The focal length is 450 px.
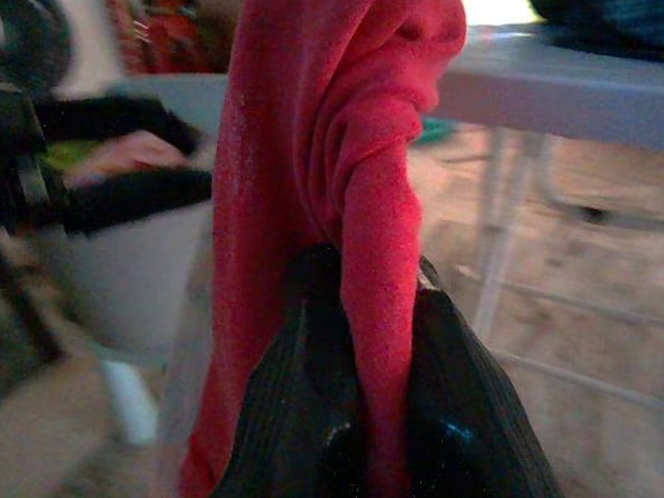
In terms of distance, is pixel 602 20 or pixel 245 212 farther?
pixel 602 20

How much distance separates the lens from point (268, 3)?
83mm

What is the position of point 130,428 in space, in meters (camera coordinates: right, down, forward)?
(-0.394, 0.351, 0.884)

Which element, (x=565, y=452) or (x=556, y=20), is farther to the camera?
(x=565, y=452)

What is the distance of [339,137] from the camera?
2.90 inches

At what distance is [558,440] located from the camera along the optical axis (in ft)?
2.884

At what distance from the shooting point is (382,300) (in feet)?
0.196

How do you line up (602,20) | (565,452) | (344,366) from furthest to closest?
(565,452) > (602,20) > (344,366)

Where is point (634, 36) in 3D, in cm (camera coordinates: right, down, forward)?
(25.1, -17.6, 37.0)

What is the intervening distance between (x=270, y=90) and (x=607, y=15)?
16.57 inches

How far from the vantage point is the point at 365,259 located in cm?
6.2

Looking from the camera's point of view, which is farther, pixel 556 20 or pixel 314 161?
pixel 556 20

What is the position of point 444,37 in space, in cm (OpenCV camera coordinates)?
(2.0, -3.8, 8.0)

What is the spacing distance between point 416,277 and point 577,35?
1.526 ft

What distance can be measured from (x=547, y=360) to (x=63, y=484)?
1.034m

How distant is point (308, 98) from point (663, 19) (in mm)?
409

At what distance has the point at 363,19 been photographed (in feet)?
0.238

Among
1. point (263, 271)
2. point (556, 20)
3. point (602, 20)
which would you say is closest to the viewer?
point (263, 271)

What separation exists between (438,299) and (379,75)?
37mm

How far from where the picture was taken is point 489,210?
810 millimetres

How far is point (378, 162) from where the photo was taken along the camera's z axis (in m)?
0.066

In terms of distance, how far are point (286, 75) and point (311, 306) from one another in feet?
0.153

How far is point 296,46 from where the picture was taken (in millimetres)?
81
